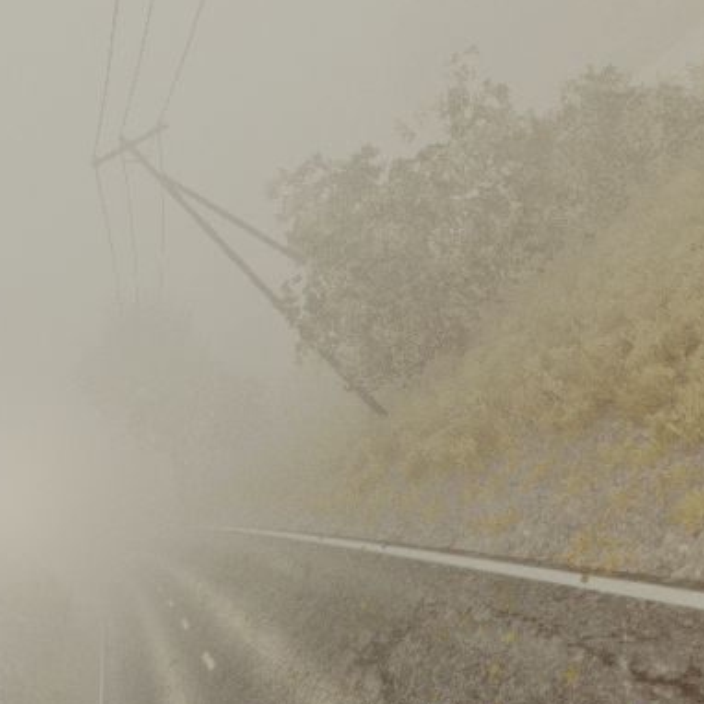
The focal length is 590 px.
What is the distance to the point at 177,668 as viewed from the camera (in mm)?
15320

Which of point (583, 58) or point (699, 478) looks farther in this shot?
point (583, 58)

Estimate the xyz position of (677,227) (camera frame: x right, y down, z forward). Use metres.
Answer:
(6.17, -2.37, 11.43)

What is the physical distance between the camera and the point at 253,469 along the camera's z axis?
32.5m

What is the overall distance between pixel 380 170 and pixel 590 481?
38.2ft

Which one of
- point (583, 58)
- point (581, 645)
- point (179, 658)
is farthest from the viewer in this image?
point (583, 58)

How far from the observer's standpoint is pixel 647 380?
794 cm

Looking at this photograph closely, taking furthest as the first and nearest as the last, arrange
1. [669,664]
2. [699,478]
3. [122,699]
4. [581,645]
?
[122,699], [699,478], [581,645], [669,664]

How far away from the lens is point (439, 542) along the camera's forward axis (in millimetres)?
9844

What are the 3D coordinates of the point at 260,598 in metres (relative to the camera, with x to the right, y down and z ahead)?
(-2.24, 6.00, 14.37)

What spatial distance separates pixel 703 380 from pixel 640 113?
9795mm

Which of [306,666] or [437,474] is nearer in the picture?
[306,666]

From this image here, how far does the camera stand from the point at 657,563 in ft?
19.6

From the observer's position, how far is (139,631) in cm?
2353

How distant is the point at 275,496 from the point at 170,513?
113 feet

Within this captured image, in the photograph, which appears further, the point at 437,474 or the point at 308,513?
the point at 308,513

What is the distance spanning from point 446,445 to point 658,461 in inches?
196

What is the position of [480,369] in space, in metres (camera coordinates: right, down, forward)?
(3.05, 0.42, 14.27)

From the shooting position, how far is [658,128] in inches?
536

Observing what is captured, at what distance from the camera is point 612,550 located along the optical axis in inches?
260

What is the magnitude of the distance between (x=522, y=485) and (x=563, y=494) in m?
0.96
